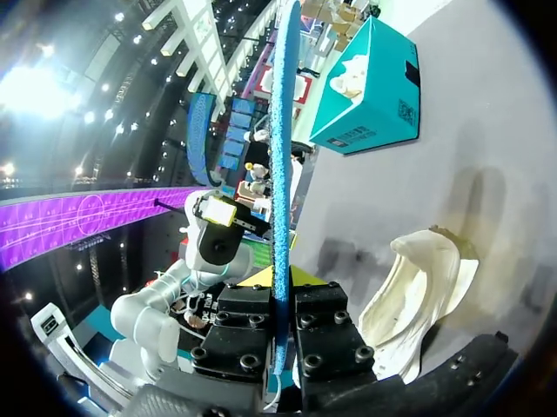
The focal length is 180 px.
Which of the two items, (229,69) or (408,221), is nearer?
(408,221)

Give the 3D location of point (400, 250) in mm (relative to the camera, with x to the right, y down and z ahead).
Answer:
(115, 50, 148)

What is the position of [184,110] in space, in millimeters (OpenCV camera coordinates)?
(-3877, -3545, 5975)

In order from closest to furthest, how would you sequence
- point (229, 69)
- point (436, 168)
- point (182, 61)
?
point (436, 168) → point (182, 61) → point (229, 69)

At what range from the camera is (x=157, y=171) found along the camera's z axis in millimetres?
5930

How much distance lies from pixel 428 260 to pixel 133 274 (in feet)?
27.330

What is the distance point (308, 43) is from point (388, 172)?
7886 mm

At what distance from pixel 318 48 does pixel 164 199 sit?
860.7 cm

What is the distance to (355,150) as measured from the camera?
52.3 centimetres

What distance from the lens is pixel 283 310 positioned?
0.081m

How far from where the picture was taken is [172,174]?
6.800m

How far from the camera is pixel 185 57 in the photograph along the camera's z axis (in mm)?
4459

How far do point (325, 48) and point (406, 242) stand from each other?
6.941 metres

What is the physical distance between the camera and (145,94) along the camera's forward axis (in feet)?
12.730

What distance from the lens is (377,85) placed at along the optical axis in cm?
24.6

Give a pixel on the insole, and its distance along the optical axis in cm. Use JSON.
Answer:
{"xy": [279, 156], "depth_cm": 7.2}

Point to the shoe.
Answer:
[419, 286]

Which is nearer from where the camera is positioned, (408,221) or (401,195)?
(408,221)

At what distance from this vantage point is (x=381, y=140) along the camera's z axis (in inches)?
14.23
